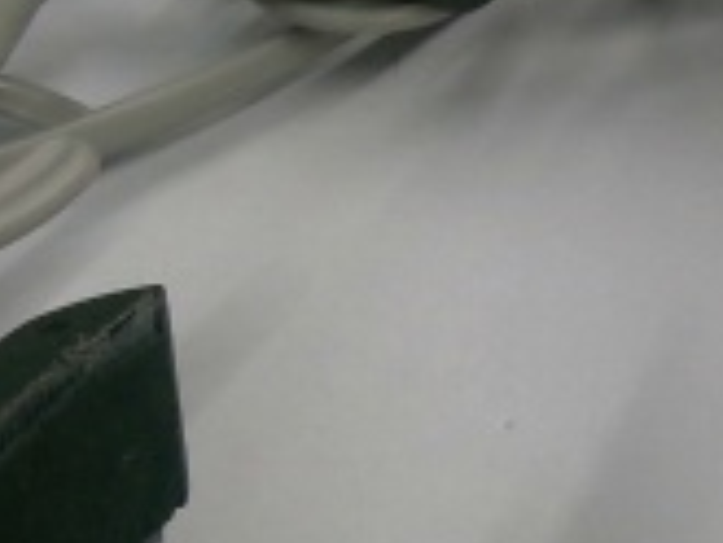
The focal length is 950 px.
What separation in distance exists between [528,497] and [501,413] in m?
0.018

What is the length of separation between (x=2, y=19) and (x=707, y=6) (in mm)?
194

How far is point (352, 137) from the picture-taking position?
23.3 cm

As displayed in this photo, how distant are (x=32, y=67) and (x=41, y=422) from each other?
18.4 centimetres

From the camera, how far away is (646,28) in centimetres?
26.8

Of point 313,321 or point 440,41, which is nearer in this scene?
point 313,321

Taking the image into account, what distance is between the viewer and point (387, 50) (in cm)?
25.4

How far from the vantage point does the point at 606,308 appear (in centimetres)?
20.4

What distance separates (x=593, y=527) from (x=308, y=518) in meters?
0.051

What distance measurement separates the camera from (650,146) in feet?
0.776

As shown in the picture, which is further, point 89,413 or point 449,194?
point 449,194

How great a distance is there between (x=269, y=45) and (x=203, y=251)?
2.22 inches

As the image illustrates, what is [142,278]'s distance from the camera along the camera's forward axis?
204mm

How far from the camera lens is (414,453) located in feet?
0.594

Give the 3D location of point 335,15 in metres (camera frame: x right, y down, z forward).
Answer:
(-0.005, -0.059, 0.222)

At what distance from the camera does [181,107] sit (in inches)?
8.81

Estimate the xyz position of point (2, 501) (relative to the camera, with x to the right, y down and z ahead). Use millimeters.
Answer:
(-23, 15, 70)

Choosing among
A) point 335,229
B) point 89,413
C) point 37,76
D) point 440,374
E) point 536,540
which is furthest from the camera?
point 37,76

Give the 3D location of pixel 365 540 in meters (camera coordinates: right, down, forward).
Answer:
(0.001, 0.047, 0.170)

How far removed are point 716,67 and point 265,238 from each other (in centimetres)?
13.9

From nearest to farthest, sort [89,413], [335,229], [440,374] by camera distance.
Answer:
[89,413] < [440,374] < [335,229]

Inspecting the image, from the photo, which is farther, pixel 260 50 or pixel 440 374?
pixel 260 50

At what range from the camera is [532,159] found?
0.231 meters
